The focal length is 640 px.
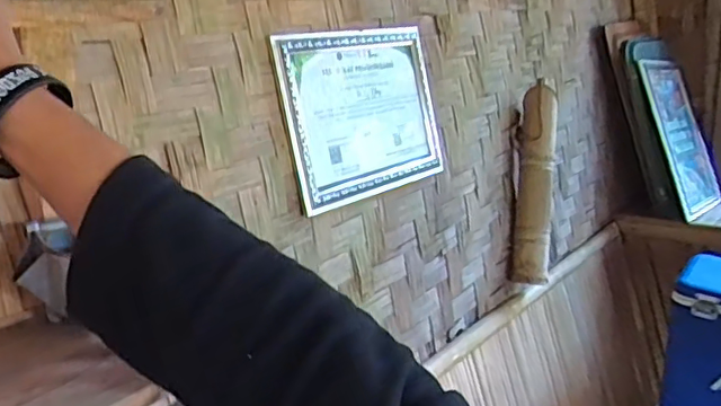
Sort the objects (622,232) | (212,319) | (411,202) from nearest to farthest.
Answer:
(212,319) → (411,202) → (622,232)

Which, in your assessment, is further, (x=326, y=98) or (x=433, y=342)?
(x=433, y=342)

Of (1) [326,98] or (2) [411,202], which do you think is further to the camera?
(2) [411,202]

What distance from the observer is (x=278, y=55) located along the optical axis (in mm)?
893

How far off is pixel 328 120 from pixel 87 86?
14.37 inches

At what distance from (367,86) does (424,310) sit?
41.4 centimetres

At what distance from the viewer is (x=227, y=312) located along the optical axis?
27.7 cm

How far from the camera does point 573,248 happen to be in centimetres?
167.9

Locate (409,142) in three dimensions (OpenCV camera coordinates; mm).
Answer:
(84, -103, 1096)

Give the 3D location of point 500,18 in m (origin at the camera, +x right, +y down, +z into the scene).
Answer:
(0.308, -0.404, 1.401)

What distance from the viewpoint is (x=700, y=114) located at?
6.525 ft

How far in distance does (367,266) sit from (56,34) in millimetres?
596

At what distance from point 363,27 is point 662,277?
3.999ft

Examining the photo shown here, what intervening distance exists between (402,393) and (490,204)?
1.086m

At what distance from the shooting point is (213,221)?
0.293 meters

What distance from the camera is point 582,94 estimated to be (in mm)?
1692

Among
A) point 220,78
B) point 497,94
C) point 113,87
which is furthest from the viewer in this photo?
point 497,94

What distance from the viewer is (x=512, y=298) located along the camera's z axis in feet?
4.565

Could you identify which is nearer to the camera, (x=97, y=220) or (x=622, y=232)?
(x=97, y=220)

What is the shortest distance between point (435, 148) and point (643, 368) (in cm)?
101.8

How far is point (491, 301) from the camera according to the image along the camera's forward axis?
1322 mm

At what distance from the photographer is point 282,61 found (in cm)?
89.7

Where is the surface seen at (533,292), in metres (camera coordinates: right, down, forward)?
(0.377, 0.195, 1.392)
